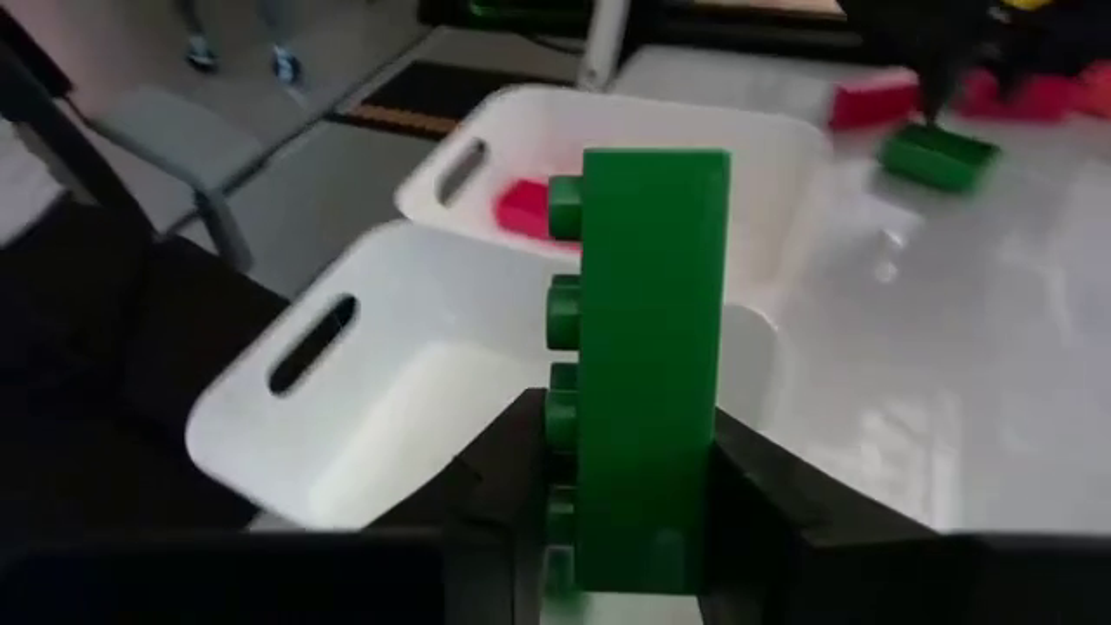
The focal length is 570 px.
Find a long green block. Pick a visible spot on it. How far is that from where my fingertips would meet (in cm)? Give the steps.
Where the fingertips would meet: at (609, 410), depth: about 10.9 cm
Long green block: at (637, 311), depth: about 7.8 cm
Ahead = object depth - fingertip depth = 7.8 - 10.9 = -3.1 cm
Right of the fingertips: about 0.1 cm
Down from the fingertips: about -1.9 cm
Distance = sqrt(ahead^2 + right^2 + down^2) = sqrt((-3.1)^2 + 0.1^2 + (-1.9)^2) = 3.6 cm
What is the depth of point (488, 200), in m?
0.361
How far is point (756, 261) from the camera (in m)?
0.347
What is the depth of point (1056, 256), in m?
0.328
